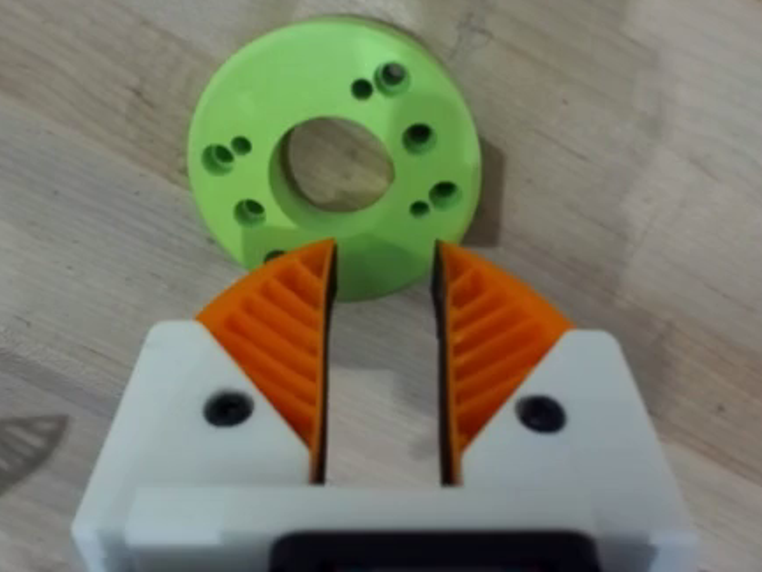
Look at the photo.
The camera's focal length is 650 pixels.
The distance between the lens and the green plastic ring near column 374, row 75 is 7.1 in.
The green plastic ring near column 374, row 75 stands 0.8 in high.
